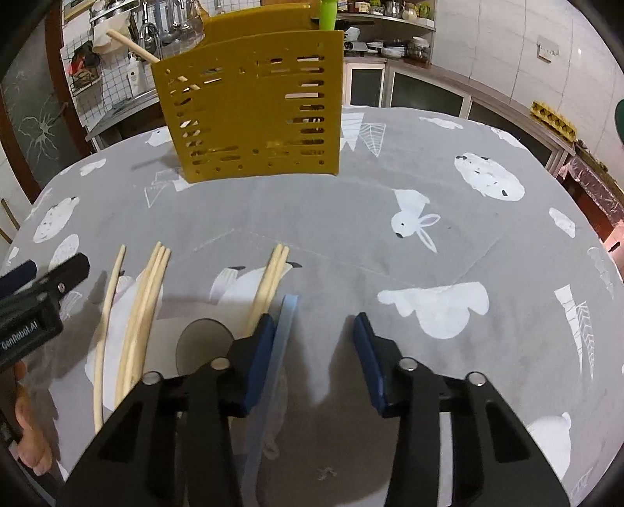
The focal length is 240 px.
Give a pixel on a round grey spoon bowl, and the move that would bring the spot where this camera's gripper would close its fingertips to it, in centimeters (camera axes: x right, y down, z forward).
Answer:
[201, 343], offset (-6.2, 1.2, -1.3)

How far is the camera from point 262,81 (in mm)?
142

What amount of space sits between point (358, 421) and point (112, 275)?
201 mm

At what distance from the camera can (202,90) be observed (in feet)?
0.462

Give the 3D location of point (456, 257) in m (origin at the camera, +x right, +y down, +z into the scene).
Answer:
(0.103, 0.001, 0.151)

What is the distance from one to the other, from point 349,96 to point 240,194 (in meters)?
1.250

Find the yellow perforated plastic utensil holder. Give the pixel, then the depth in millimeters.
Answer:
(254, 113), 164 millimeters

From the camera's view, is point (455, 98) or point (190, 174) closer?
point (190, 174)

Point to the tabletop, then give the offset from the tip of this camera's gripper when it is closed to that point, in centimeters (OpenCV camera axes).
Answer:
[488,203], offset (17.3, -8.9, 5.9)

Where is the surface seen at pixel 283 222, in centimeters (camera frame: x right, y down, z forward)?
(-2.1, -2.4, 17.2)

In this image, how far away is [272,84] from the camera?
0.473 ft

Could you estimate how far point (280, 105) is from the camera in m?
0.160

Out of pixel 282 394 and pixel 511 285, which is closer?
pixel 282 394

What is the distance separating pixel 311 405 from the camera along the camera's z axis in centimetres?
10.1

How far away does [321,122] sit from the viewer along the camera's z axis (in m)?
0.174

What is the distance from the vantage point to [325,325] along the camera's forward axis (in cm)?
12.6

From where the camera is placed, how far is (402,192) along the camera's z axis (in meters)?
0.192

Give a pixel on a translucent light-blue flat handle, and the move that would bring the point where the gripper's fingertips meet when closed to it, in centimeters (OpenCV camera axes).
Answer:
(279, 339), offset (-1.9, 0.7, -0.9)

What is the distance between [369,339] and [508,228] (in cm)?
18.7

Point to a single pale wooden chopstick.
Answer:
(107, 312)

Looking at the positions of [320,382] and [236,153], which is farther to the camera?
[236,153]

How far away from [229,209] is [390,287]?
0.134m
